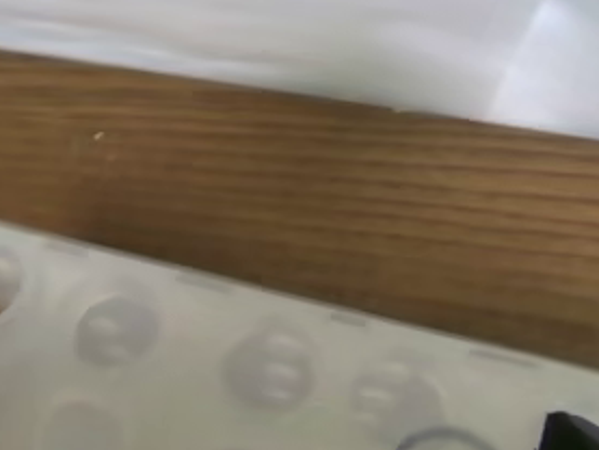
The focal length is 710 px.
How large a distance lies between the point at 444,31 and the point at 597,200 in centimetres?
8.6

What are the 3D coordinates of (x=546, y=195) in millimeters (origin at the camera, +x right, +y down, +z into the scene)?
(90, -11, 278)

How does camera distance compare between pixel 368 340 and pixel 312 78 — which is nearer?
pixel 368 340

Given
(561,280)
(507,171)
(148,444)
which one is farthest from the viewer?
(507,171)

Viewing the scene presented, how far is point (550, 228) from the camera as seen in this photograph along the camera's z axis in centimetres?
27.1

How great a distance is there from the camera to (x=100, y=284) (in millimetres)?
146

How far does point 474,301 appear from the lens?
252mm

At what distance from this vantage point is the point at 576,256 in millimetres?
266

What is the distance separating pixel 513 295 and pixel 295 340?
0.439 feet

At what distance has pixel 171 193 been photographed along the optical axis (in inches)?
10.51

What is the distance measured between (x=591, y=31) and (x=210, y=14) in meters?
0.13

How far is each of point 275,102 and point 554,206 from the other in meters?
0.11

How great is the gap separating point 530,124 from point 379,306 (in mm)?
100

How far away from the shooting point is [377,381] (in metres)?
0.14

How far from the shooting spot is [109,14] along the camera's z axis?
27.7cm

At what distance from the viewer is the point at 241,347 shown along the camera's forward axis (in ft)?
0.47

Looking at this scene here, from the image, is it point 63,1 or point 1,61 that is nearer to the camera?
point 63,1

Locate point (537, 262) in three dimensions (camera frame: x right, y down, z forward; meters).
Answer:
(0.082, 0.013, 0.263)

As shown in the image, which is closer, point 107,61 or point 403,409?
point 403,409

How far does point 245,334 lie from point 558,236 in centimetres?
16.4

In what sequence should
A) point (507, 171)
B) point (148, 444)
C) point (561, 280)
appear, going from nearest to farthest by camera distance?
point (148, 444) < point (561, 280) < point (507, 171)

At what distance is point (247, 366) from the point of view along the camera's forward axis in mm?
140

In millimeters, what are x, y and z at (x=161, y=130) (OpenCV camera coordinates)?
(-57, -38, 282)
